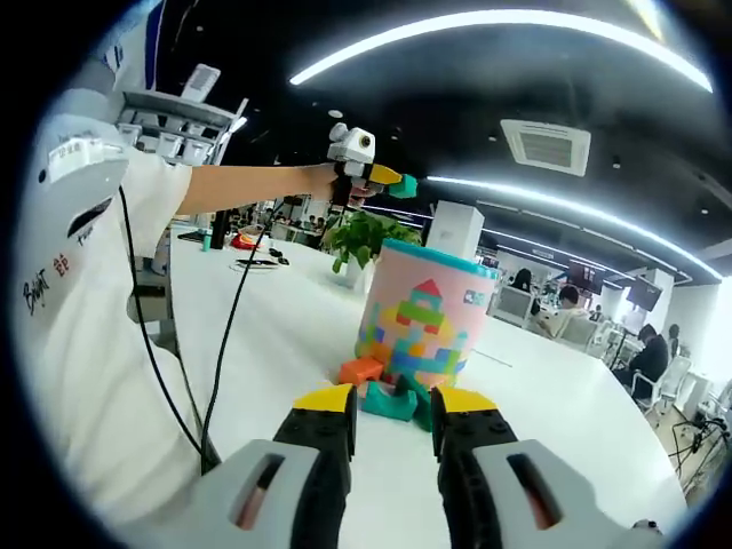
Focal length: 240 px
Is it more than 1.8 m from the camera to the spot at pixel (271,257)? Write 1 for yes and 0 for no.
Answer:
0
